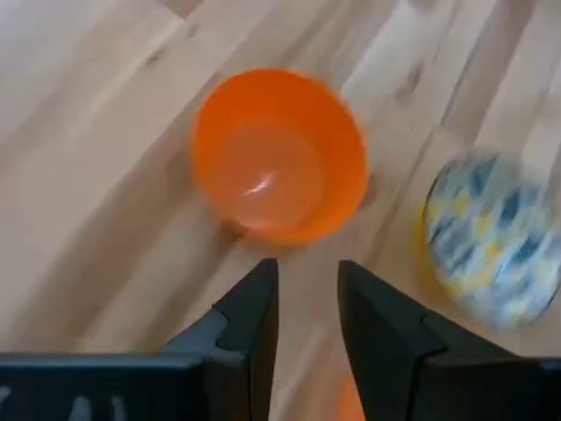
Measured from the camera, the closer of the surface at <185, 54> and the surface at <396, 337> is the surface at <396, 337>.
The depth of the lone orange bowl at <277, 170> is 28.7 cm.
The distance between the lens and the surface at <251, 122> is 28.6 cm.
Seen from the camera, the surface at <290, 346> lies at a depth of 26.4 cm.
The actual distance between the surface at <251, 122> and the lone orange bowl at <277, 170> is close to 4.1 cm.
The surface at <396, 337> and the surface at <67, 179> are 24.2 cm apart.
